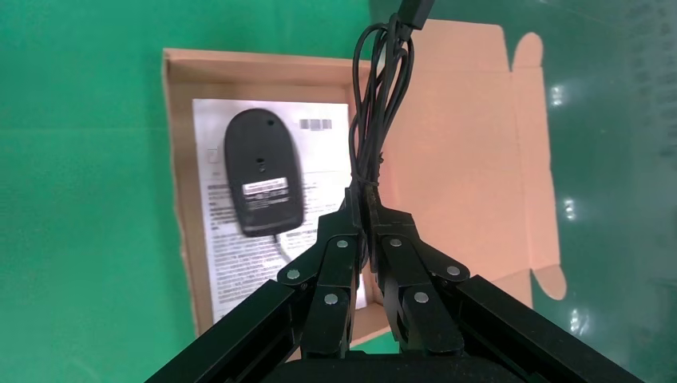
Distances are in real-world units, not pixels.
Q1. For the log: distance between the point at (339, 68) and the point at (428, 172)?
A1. 5.4 inches

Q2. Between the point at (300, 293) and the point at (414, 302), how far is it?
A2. 1.3 inches

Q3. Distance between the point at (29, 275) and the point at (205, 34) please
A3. 9.1 inches

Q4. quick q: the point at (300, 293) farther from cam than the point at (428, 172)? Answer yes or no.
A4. No

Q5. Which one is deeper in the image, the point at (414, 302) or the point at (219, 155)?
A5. The point at (219, 155)

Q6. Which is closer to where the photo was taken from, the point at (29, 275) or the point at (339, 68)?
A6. The point at (29, 275)

